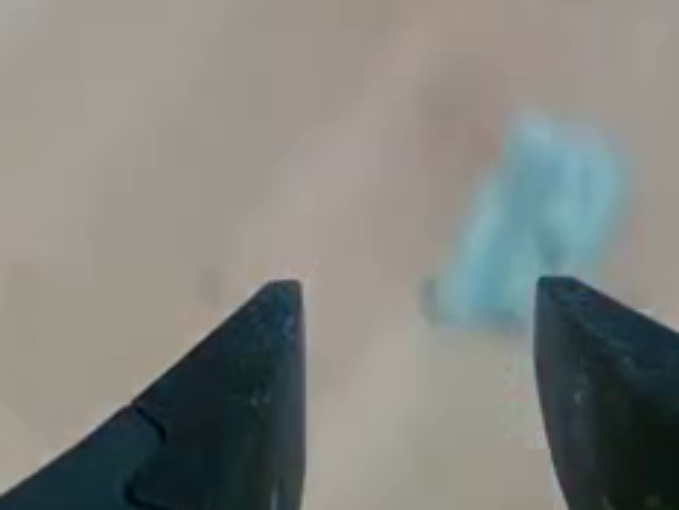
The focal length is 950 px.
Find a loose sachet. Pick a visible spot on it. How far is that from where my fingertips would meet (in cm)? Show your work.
Where the fingertips would meet: at (412, 309), depth: about 11.0 cm
Loose sachet: at (528, 220), depth: about 23.4 cm
Forward = object depth - fingertip depth = 23.4 - 11.0 = 12.4 cm
Right of the fingertips: about 4.0 cm
Down from the fingertips: about 0.0 cm
Distance = sqrt(forward^2 + right^2 + down^2) = sqrt(12.4^2 + 4.0^2 + 0.0^2) = 13.0 cm
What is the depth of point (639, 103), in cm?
24.0
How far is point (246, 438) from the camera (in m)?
0.069
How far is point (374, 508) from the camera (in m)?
0.219
